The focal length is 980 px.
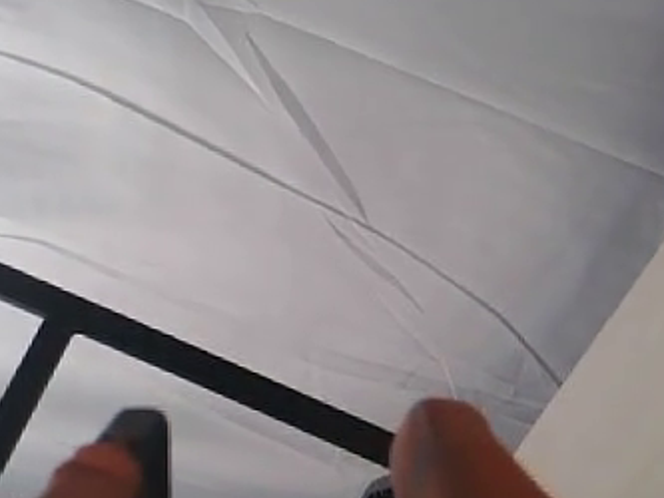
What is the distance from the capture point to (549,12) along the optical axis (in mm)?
690

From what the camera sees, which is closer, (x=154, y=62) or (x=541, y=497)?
(x=541, y=497)

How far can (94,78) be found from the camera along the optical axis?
2.444 ft

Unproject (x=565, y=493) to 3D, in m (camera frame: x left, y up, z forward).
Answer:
(-0.160, -0.168, 0.691)

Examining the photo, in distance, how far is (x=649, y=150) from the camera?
0.740 meters

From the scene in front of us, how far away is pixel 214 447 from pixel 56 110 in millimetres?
367

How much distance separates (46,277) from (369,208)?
291 mm

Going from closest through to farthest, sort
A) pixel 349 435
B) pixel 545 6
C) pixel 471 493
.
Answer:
1. pixel 471 493
2. pixel 349 435
3. pixel 545 6

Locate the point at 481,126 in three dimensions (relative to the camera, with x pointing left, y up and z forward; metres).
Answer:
(-0.113, 0.093, 0.742)

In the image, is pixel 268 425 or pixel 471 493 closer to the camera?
pixel 471 493

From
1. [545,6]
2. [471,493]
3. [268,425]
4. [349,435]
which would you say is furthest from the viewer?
[268,425]

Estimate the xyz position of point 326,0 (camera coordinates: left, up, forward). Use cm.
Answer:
(0.4, 17.8, 69.8)

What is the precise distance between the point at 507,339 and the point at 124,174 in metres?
0.352

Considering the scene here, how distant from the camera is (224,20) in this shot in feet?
2.336

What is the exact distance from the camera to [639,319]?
2.253ft

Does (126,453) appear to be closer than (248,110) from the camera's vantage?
Yes

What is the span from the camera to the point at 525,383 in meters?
0.876

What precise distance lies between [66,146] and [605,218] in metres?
0.429

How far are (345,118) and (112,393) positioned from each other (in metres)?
0.359

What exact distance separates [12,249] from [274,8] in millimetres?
320

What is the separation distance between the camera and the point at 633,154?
0.742 meters

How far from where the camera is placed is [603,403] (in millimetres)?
689

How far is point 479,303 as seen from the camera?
2.732 ft
